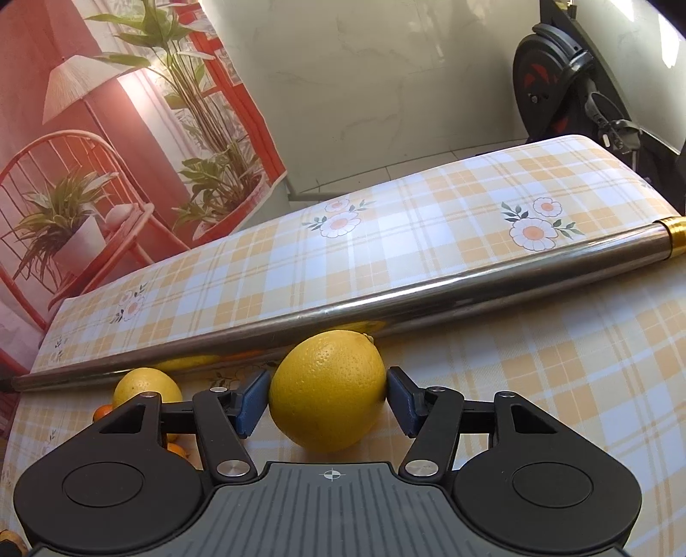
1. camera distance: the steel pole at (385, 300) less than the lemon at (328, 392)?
no
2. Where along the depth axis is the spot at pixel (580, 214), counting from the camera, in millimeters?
195 mm
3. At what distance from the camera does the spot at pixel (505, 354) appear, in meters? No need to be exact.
0.16 m
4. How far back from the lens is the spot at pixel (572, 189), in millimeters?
215 mm
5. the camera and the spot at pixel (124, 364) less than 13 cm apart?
no
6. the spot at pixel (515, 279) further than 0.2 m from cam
no
